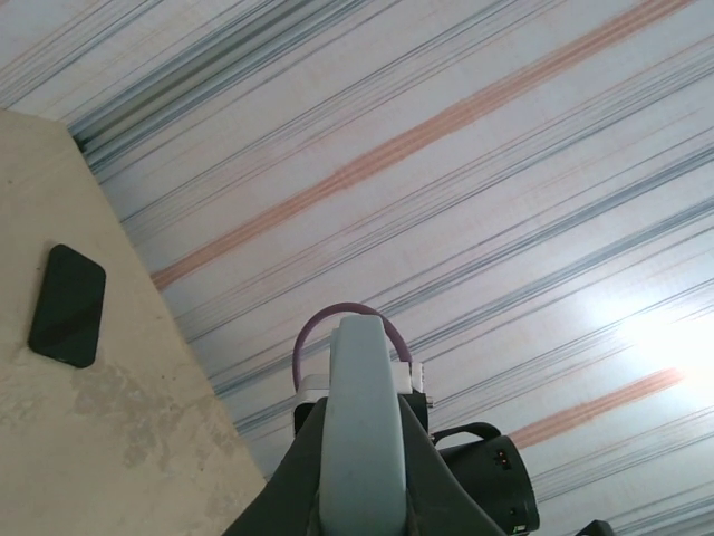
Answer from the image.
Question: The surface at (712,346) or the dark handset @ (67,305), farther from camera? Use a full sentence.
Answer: Out of the surface at (712,346) and the dark handset @ (67,305), the one further from the camera is the surface at (712,346).

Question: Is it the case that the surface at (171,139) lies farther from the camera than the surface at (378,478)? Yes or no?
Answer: yes

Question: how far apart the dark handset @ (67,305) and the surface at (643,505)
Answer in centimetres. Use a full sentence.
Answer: As the crow flies, the dark handset @ (67,305) to the surface at (643,505) is 93.0 cm.

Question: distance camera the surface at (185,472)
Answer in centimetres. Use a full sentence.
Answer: From the viewpoint of this photo, the surface at (185,472) is 56.1 cm away.

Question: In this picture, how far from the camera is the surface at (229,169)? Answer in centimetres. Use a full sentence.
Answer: The distance from the camera to the surface at (229,169) is 71.5 cm.

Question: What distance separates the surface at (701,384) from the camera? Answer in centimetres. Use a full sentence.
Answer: In camera coordinates, the surface at (701,384) has a depth of 69.4 cm.

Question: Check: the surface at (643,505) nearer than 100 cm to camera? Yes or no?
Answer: yes

